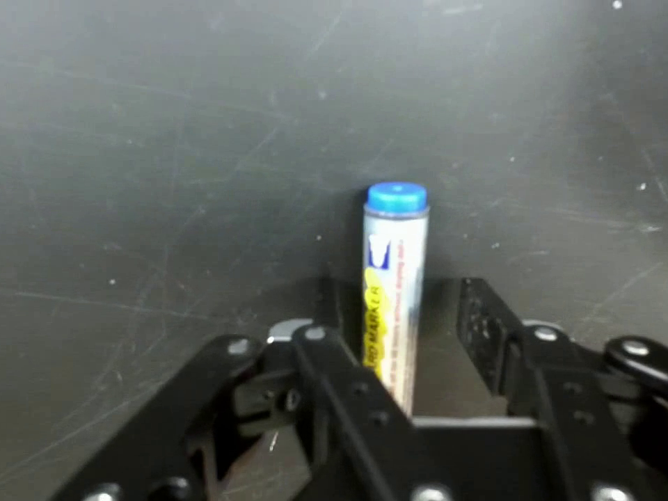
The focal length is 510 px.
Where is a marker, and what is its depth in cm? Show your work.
Position in the image: (394, 213)
Endpoints: (363, 297), (420, 298)
Apparent size = √((420 − 363)² + (298 − 297)²) = 57 px
True size ≈ 1.8 cm
Depth = focal length × true size ÷ apparent size = 510 × 1.8 ÷ 57 = 16.1 cm
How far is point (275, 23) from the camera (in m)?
0.143
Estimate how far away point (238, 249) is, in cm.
16.5
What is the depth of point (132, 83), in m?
0.142
